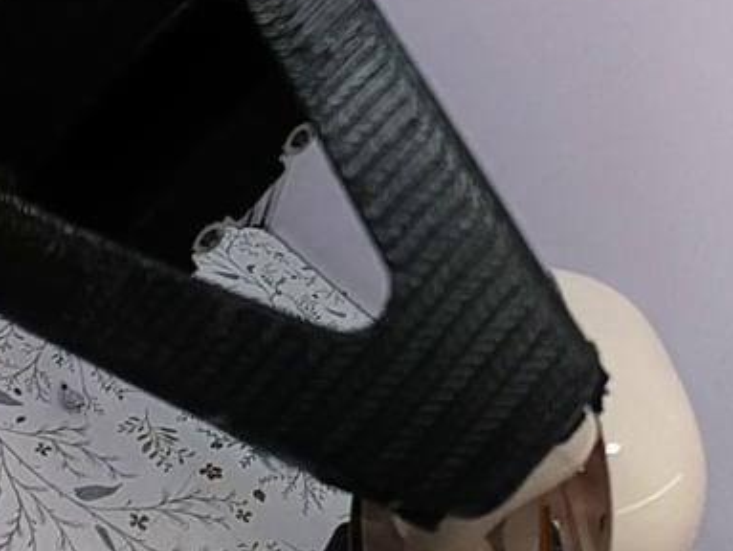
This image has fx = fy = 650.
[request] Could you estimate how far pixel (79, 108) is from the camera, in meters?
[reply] Pixel (79, 108) lies at roughly 0.065 m from the camera.
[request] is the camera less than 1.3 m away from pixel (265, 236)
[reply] Yep
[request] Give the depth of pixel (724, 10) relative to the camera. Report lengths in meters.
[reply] Relative to the camera, pixel (724, 10) sits at a depth of 0.514 m.
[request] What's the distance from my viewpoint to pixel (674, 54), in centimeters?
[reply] In this image, the depth of pixel (674, 54) is roughly 55.4 cm.
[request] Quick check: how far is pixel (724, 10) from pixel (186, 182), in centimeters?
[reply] Measured point to point, pixel (724, 10) and pixel (186, 182) are 60.9 cm apart.
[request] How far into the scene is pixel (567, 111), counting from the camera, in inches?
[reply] The z-distance from the camera to pixel (567, 111) is 25.0 in.
